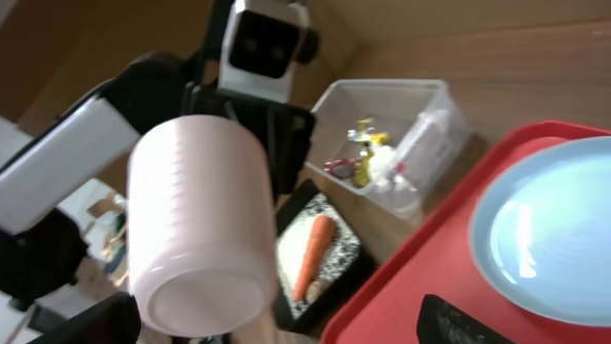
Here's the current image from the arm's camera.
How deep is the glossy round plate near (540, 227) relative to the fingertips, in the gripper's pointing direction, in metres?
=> Approx. 0.218 metres
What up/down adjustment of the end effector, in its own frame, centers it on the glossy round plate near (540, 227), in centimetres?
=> 10.5 centimetres down
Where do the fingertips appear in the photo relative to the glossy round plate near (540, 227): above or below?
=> Below
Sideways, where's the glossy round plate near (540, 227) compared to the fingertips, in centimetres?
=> 26.5 centimetres to the right
